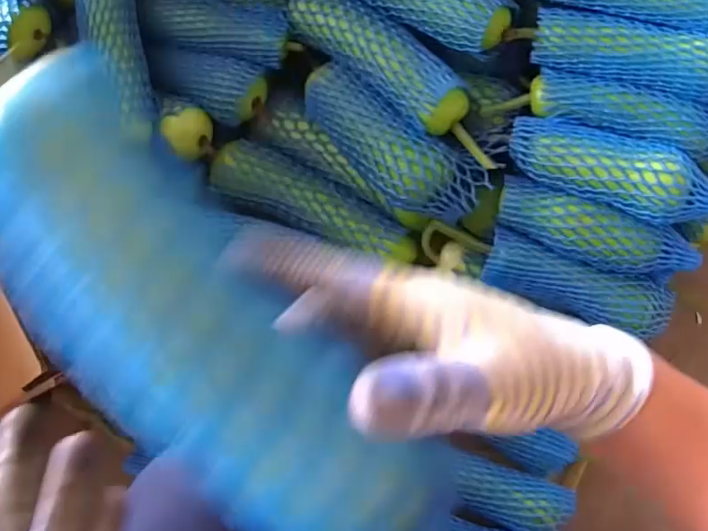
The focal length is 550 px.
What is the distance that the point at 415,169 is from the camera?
1.749 feet

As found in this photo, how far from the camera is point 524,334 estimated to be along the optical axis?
0.198 m

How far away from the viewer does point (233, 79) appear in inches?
22.69

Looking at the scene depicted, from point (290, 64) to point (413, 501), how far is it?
55.6cm

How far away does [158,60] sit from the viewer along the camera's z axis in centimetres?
58.1

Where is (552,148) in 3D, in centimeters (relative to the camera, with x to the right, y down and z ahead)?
(19.2, -11.7, 50.8)

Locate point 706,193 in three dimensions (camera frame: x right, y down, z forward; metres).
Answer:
(0.338, -0.074, 0.454)

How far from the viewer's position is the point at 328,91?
1.863ft

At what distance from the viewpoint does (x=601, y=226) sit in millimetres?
516

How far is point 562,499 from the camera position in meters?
0.530

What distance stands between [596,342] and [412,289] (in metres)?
0.083

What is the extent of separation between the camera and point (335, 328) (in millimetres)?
207

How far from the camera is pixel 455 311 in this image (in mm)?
200

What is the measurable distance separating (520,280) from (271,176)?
0.300 m

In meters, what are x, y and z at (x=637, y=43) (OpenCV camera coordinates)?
(0.271, -0.222, 0.458)

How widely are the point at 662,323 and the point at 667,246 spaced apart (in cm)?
9.3

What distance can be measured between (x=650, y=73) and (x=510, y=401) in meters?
0.439
